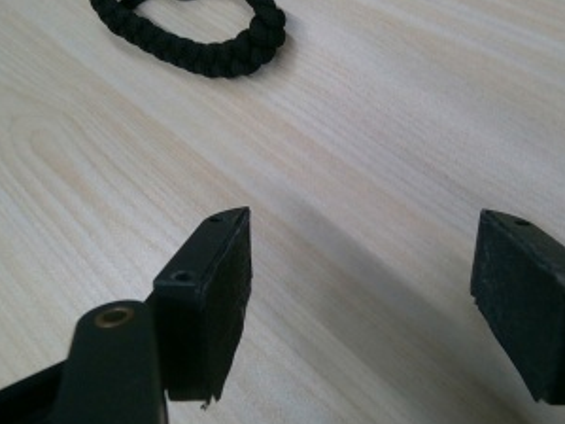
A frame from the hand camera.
How far is the spot at pixel <135, 16> from me, looking through this camera, in centimeters? No need to be exact.
about 16 centimeters

Given the spot at pixel <486, 349> and the spot at pixel <127, 108>, return the one farther from the camera.
the spot at pixel <127, 108>

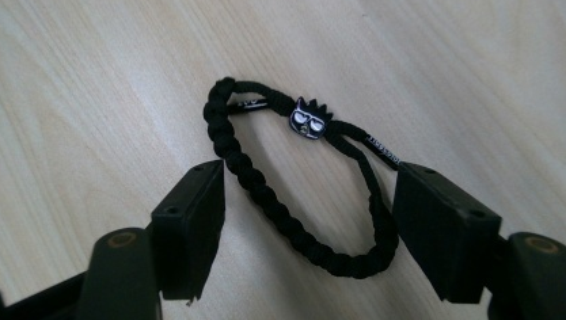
How far is the spot at pixel <201, 174> from me, looking through this camera, in centimeters? No need to be exact.
about 8 centimeters

